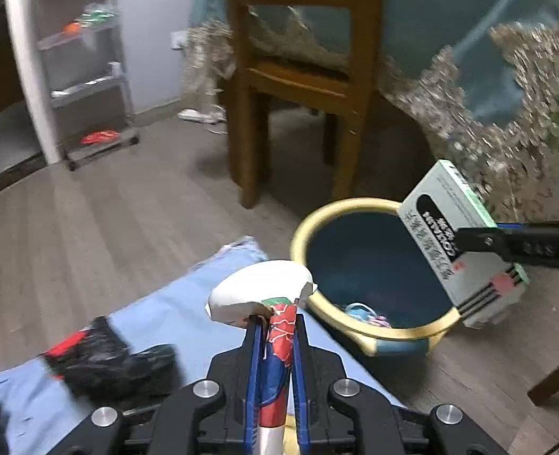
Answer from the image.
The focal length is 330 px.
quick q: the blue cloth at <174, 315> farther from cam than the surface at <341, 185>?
Nope.

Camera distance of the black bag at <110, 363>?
Looks like 26.4 cm.

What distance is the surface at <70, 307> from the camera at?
Close to 66.4 cm.

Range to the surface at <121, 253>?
Its depth is about 80.6 cm.

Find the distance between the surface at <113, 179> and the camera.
Roughly 109.3 cm.

